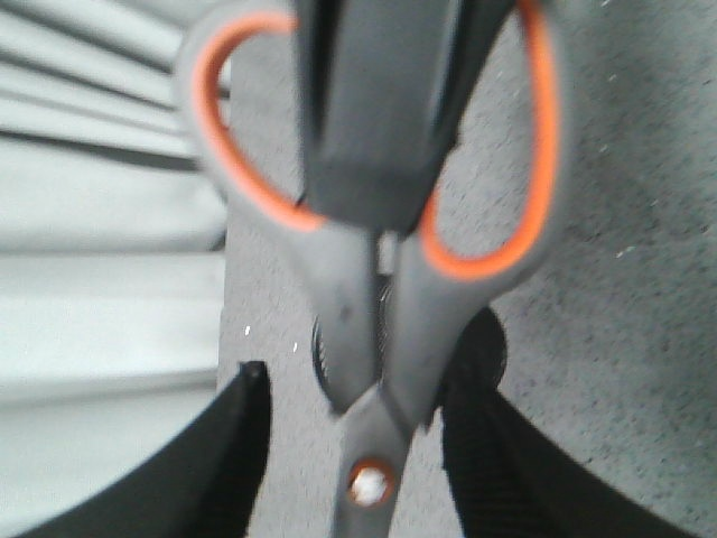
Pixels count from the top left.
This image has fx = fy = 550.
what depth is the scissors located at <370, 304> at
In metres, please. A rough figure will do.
0.10
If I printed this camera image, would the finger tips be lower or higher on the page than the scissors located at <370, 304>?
lower
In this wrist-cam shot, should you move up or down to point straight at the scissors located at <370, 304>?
up
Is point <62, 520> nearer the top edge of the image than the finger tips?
no
